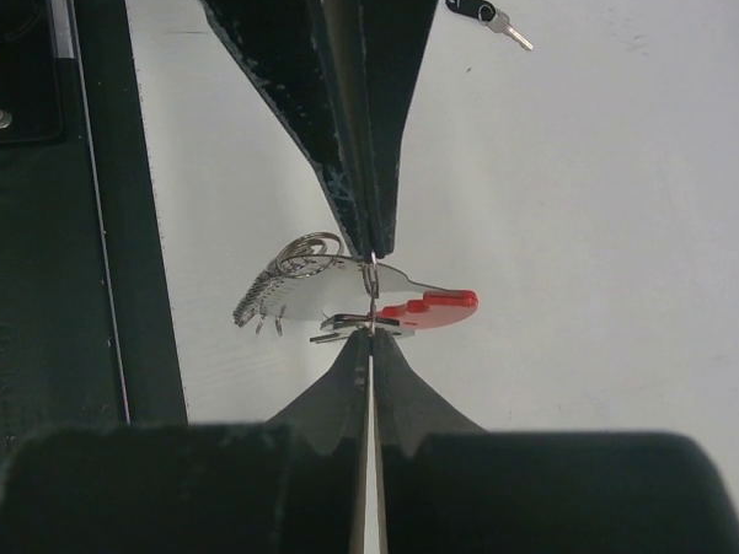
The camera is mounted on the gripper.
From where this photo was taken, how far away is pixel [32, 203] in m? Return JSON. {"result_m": 0.310}
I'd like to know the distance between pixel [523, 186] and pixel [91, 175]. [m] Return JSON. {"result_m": 0.329}
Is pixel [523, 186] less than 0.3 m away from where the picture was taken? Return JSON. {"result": false}
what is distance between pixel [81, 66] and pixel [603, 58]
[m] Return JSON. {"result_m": 0.454}
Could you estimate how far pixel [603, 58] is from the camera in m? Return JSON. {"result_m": 0.465}
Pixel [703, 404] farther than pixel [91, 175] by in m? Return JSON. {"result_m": 0.077}
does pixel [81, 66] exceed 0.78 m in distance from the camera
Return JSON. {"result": false}
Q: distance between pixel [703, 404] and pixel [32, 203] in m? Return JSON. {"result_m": 0.536}
